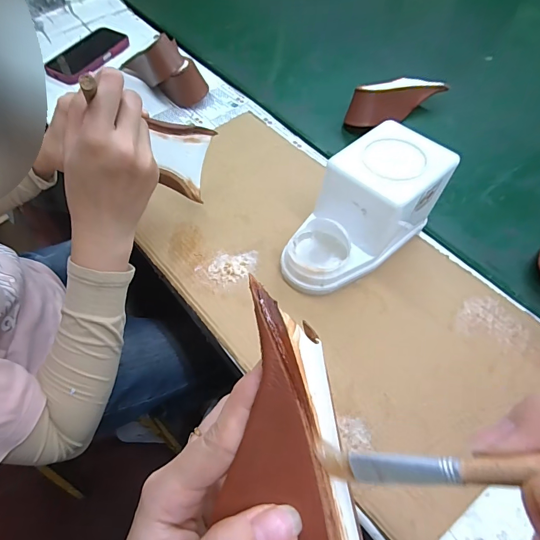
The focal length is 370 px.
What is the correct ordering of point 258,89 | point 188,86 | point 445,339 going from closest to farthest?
point 445,339
point 188,86
point 258,89

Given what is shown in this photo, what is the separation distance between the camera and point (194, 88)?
2.121 feet

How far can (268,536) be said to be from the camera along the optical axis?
0.12 metres

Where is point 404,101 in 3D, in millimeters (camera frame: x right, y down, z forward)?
(198, -250, 665)

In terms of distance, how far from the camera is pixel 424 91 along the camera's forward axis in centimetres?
67.7

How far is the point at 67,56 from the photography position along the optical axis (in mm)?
707

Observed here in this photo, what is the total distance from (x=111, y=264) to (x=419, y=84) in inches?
23.09

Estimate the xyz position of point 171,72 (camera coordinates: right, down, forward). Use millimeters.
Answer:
(-163, -305, 630)

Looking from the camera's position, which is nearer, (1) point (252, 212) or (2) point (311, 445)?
(2) point (311, 445)

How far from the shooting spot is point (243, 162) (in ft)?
1.88

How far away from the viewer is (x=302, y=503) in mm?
128

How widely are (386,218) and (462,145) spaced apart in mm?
343

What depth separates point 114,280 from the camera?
297 millimetres

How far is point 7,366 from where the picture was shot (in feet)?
0.88

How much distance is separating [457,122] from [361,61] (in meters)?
0.22

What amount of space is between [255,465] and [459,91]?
0.78 meters

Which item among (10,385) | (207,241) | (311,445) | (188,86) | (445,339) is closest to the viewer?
(311,445)

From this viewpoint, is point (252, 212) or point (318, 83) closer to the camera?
point (252, 212)

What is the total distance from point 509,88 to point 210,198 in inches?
23.15

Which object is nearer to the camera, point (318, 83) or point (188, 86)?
point (188, 86)

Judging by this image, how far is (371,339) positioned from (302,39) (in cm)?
66.0

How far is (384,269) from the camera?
47.8 centimetres

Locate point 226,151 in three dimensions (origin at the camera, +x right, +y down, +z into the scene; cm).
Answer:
(-7.0, -16.9, 58.3)
